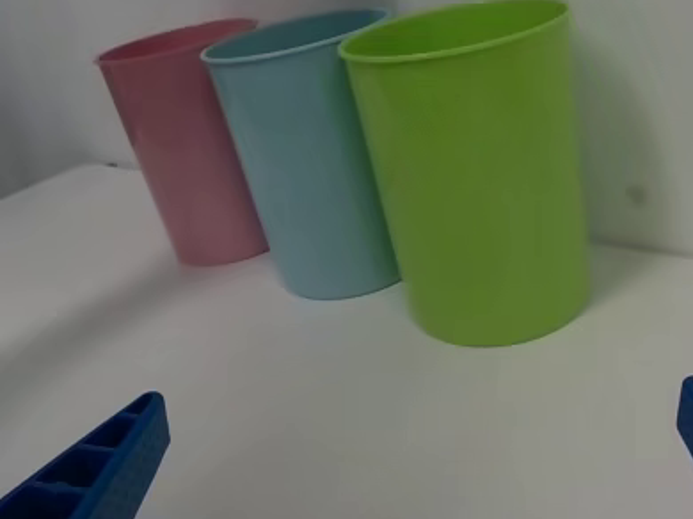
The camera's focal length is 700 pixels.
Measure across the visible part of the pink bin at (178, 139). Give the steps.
Actual size ≈ 24.7 cm
Edge pixels: (175, 28), (188, 265)
Size in pixels = √((188 − 175)² + (265 − 28)²) = 237 px
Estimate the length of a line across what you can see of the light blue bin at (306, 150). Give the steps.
Actual size ≈ 25.0 cm
Edge pixels: (292, 20), (307, 297)
Size in pixels = √((307 − 292)² + (297 − 20)²) = 277 px
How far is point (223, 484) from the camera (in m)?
0.44
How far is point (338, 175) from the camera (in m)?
0.55
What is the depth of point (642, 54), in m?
0.52
